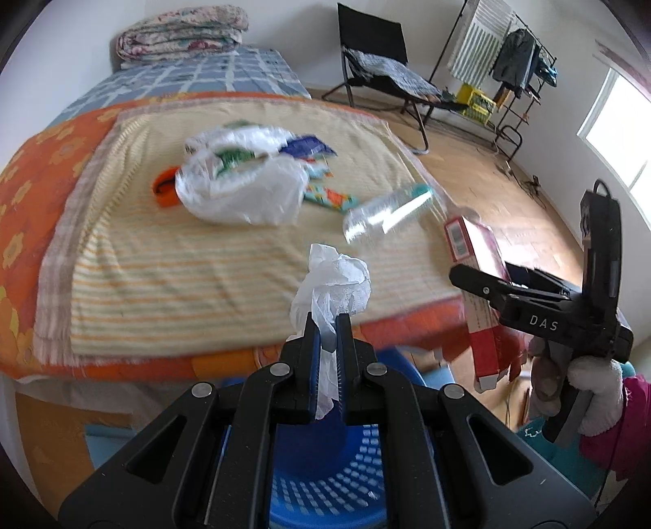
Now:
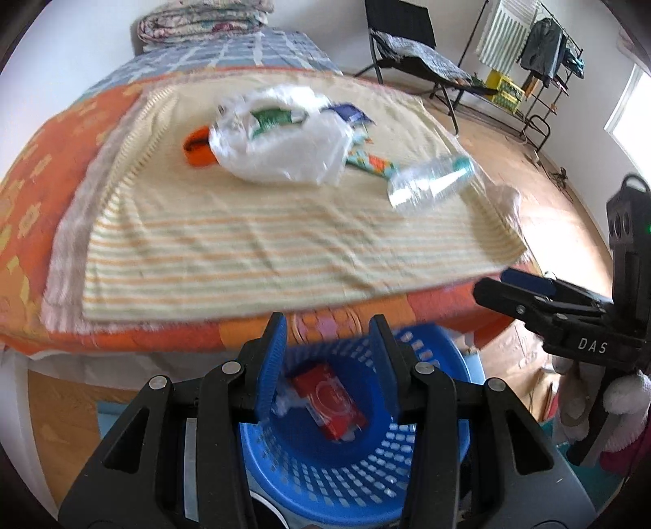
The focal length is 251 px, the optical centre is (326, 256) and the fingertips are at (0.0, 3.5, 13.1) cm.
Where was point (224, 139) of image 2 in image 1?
[189, 184]
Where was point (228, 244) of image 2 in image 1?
[196, 286]
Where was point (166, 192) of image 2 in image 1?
[139, 234]
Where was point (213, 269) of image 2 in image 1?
[184, 310]
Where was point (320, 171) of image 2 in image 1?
[277, 215]
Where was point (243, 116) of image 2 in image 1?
[206, 160]
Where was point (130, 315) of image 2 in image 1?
[114, 350]
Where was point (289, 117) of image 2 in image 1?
[251, 153]
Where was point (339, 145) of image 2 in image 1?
[294, 189]
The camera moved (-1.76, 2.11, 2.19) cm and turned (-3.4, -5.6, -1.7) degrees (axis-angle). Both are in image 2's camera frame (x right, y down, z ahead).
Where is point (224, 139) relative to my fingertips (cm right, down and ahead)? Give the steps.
In image 1: (189, 184)
Lens distortion: too large to triangulate
Estimated depth ≈ 20.4 cm
Right of the camera ≈ -9.6 cm
Down from the camera ≈ -11.1 cm
Offset = (right, down, depth) - fingertips = (-9.6, -11.1, 20.4) - (0.0, 3.5, 13.1) = (-9.6, -14.6, 7.3) cm
Is that point where the fingertips would close? no
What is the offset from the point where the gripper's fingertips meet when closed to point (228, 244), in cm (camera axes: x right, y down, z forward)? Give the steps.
In image 1: (196, 286)
Lens distortion: too large to triangulate
Estimated depth ≈ 19.7 cm
Right of the camera ≈ -8.2 cm
Down from the camera ≈ -1.0 cm
Offset = (right, down, depth) - fingertips = (-8.2, -1.0, 19.7) - (0.0, 3.5, 13.1) = (-8.2, -4.5, 6.6) cm
Is that point where the fingertips would close? no
